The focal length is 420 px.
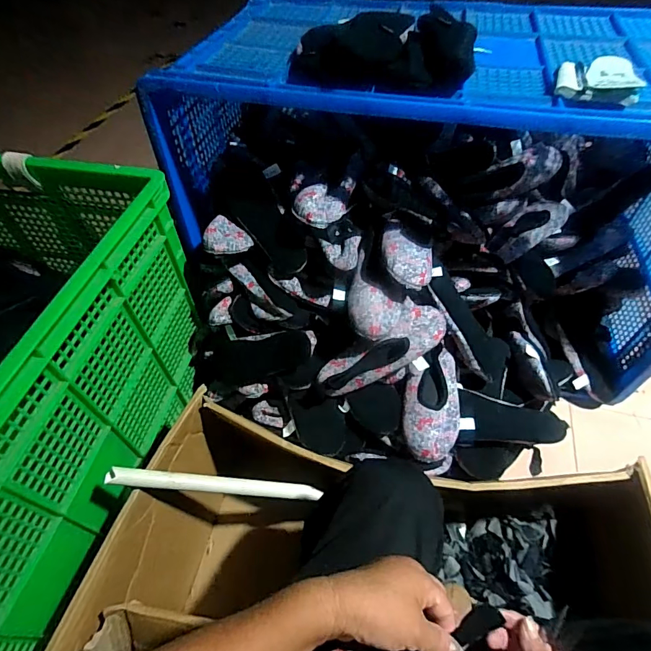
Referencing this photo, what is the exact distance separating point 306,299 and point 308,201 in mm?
191

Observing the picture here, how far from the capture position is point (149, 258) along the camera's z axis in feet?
2.39

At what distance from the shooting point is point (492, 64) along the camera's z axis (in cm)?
73.3

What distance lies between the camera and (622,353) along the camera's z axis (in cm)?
98.1

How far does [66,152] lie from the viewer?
5.815 feet

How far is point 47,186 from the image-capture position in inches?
30.94

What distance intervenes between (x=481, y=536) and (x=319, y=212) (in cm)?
66.4

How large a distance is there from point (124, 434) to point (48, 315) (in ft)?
0.97

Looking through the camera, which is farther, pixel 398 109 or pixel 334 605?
pixel 398 109

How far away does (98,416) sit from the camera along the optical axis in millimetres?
654

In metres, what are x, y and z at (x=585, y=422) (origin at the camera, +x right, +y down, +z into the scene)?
(0.648, 0.241, 1.045)

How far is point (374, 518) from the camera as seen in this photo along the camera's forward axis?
1.534ft

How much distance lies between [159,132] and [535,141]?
2.701 feet

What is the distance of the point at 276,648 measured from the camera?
1.067 feet

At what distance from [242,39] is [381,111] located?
409 mm

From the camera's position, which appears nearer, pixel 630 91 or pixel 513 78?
pixel 630 91

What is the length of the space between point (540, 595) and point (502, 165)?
0.86 metres

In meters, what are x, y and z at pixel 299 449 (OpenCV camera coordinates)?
(-0.041, 0.197, 0.664)

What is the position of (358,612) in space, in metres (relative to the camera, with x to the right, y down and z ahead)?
(0.027, 0.232, 0.340)

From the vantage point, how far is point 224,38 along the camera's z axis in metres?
0.81

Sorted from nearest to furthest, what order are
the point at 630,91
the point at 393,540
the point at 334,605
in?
the point at 334,605, the point at 393,540, the point at 630,91

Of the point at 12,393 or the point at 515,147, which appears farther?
the point at 515,147

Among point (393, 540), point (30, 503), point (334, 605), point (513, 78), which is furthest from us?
point (513, 78)
